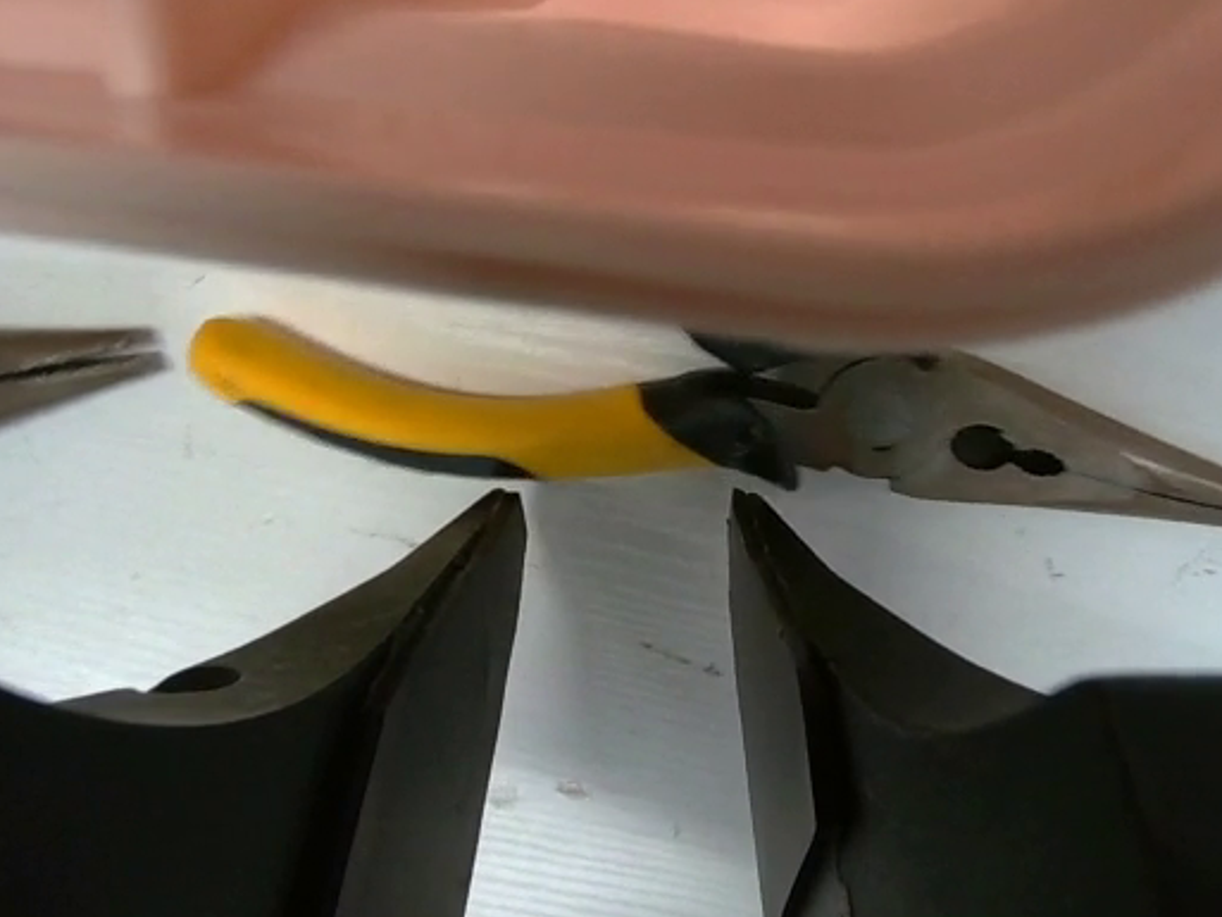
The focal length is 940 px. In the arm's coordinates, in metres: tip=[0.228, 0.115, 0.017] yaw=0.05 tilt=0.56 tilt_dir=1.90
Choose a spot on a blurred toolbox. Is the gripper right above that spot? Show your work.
Blurred toolbox: at (734, 115)
Spot straight below the gripper: (634, 494)
Error right in the picture ~ 0.014 m
Error up in the picture ~ 0.061 m
Picture right, in the arm's axes = (cos(yaw), sin(yaw)) = (cos(0.05), sin(0.05)) = (0.999, 0.050)
Picture up, in the arm's axes = (-sin(yaw), cos(yaw)) = (-0.050, 0.999)
Move = error right * picture right + error up * picture up = 0.014 * (0.999, 0.050) + 0.061 * (-0.050, 0.999) = (0.011, 0.062) m
New position = tip + move = (0.228, 0.115) + (0.011, 0.062) = (0.239, 0.177) m
Length of the move = sqrt(0.011**2 + 0.062**2) = 0.063 m
Lined up (within 0.02 m)? 0.063 >= 0.02, so no
